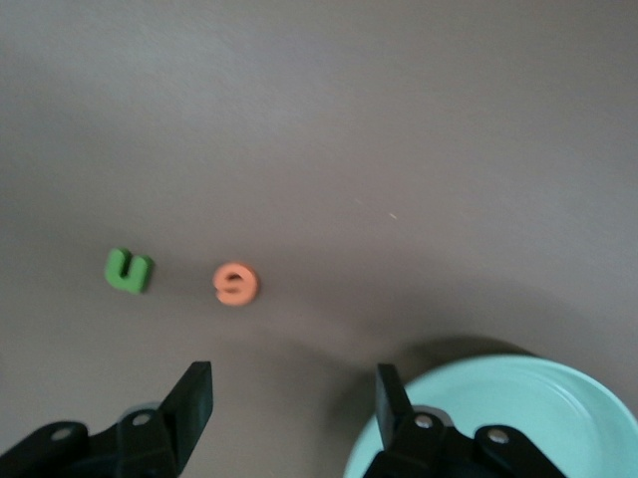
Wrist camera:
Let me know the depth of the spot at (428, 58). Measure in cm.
22.6 centimeters.
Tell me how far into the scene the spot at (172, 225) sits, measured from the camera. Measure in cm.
24.1 centimeters.
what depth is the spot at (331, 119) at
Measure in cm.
23.1 centimeters.
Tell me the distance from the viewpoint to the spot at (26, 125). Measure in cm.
23.2 centimeters.
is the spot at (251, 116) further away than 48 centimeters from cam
No.
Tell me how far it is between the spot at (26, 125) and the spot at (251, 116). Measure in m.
0.137 meters.
